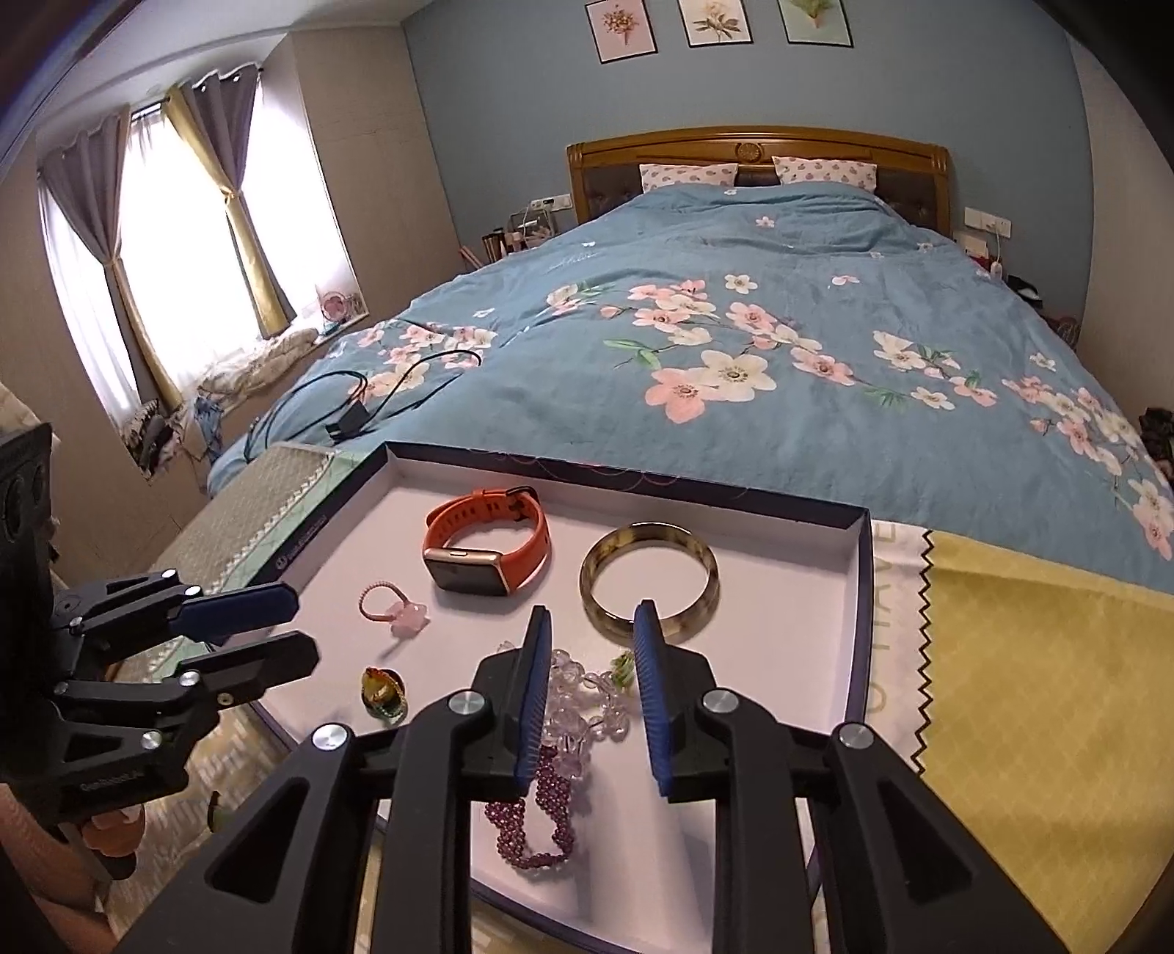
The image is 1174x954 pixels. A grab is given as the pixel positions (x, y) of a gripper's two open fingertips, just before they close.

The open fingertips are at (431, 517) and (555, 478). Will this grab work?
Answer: No

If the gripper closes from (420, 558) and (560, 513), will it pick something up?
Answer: Yes

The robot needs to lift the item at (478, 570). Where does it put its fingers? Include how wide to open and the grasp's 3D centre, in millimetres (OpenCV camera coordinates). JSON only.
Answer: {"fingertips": [[422, 567], [561, 520]], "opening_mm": 79, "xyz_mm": [-52, 19, 233]}

